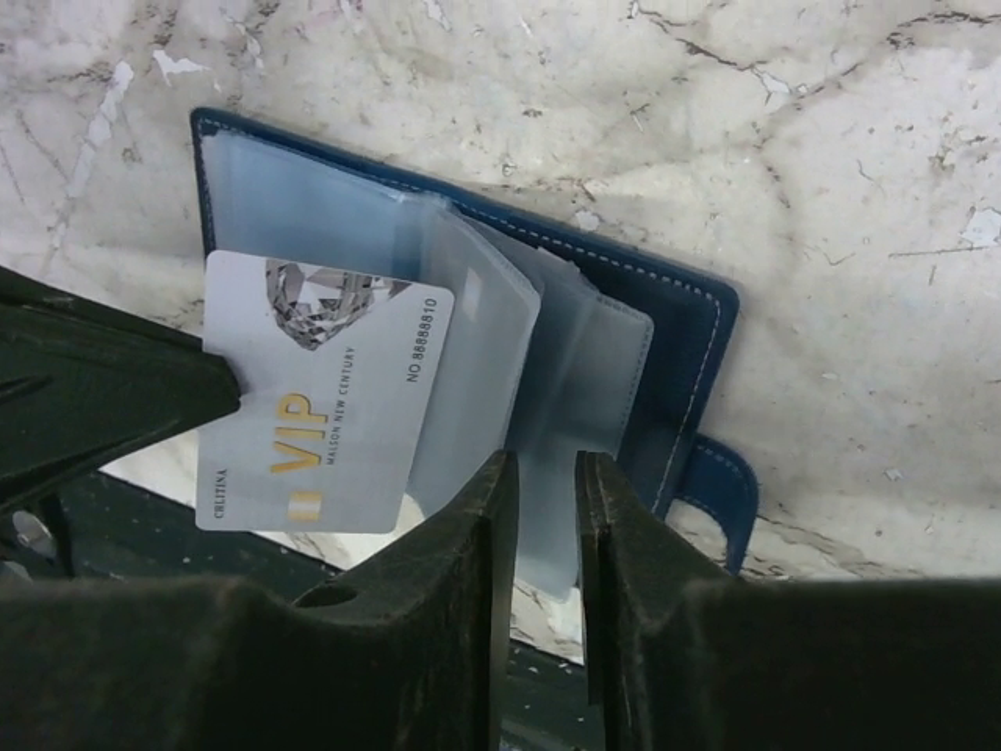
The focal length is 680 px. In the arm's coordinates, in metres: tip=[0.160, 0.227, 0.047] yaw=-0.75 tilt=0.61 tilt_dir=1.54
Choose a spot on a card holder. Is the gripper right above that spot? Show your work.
Card holder: at (679, 465)
Spot straight below the gripper: (590, 418)
Offset right in the image ≈ 0.020 m
Offset up in the image ≈ -0.016 m
Image right, in the arm's axes = (cos(yaw), sin(yaw)) = (cos(-0.75), sin(-0.75)) = (0.732, -0.682)
Image up, in the arm's axes = (-sin(yaw), cos(yaw)) = (0.682, 0.732)
Move = offset right × image right + offset up × image up = 0.020 × (0.732, -0.682) + (-0.016) × (0.682, 0.732) = (0.004, -0.025) m
Target = tip + move = (0.160, 0.227) + (0.004, -0.025) = (0.164, 0.202) m
Distance to move = √(0.004² + (-0.025)²) = 0.025 m
Lined up (within 0.02 m)? 0.025 ≥ 0.02, so no
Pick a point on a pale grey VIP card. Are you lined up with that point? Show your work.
Pale grey VIP card: at (329, 335)
Spot straight below the gripper: (590, 418)
Offset right in the image ≈ -0.057 m
Offset up in the image ≈ 0.022 m
Image right, in the arm's axes = (cos(yaw), sin(yaw)) = (cos(-0.75), sin(-0.75)) = (0.732, -0.682)
Image up, in the arm's axes = (-sin(yaw), cos(yaw)) = (0.682, 0.732)
Move = offset right × image right + offset up × image up = -0.057 × (0.732, -0.682) + 0.022 × (0.682, 0.732) = (-0.027, 0.055) m
Target = tip + move = (0.160, 0.227) + (-0.027, 0.055) = (0.133, 0.282) m
Distance to move = √((-0.027)² + 0.055²) = 0.061 m
Lined up (within 0.02 m)? 0.061 ≥ 0.02, so no
